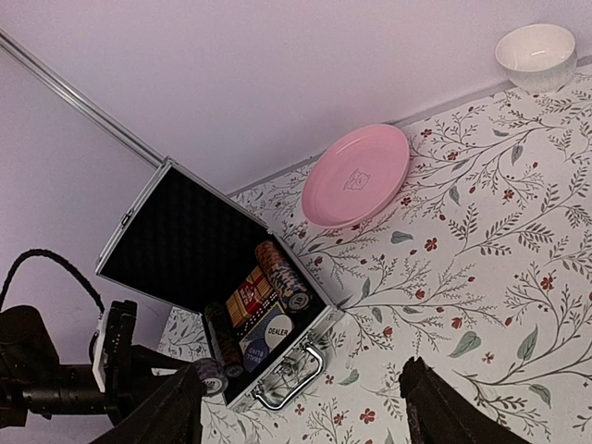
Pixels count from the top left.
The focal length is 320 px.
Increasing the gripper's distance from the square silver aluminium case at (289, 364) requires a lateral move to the right.
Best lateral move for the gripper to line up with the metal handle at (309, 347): right.
